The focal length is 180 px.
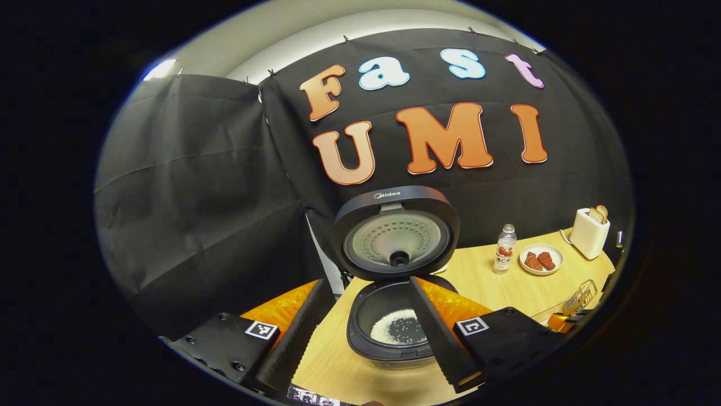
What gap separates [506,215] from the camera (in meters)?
0.58

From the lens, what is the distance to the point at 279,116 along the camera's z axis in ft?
2.96

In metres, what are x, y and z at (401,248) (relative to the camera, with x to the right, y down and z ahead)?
(0.084, 0.103, 0.354)

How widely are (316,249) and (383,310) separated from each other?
2.798ft

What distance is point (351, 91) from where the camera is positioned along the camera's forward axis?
71.9cm

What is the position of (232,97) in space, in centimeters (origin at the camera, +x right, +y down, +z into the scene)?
(-75.0, -71.4, 66.4)

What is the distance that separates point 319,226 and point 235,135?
0.78 meters

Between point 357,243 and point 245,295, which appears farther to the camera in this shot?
point 245,295

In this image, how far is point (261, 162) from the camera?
0.85m

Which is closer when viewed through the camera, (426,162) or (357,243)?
(357,243)

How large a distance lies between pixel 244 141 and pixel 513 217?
1359 mm

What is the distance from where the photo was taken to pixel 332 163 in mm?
886

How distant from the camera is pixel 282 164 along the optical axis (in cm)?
100.5

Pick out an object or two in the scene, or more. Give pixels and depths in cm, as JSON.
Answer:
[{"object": "rice cooker", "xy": [394, 332], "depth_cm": 31.7}]

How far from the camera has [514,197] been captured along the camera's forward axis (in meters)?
0.54

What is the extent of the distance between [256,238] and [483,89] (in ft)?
4.03

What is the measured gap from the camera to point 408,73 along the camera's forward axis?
0.58 meters

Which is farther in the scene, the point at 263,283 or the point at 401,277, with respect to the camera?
the point at 263,283
